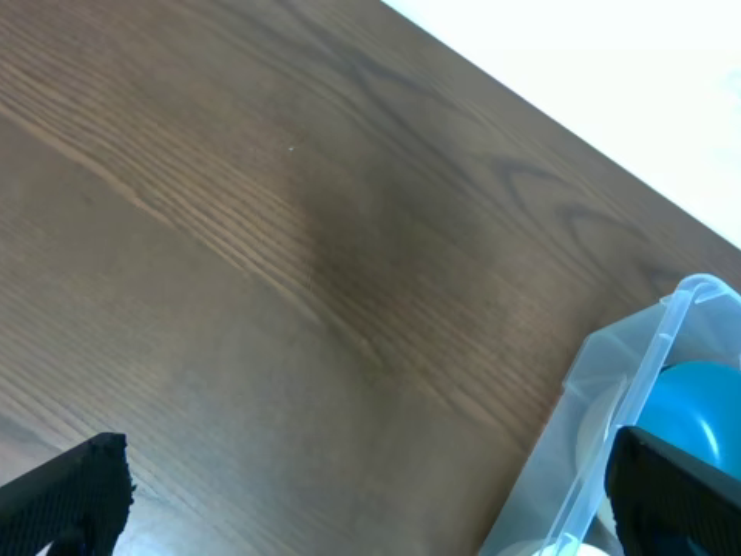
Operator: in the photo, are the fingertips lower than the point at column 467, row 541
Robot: No.
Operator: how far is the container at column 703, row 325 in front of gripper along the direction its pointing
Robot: 27.8 centimetres.
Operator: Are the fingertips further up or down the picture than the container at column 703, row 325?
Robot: Down.
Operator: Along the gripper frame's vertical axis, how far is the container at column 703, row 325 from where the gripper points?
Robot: 14.1 centimetres down.
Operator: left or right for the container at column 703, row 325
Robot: Right.
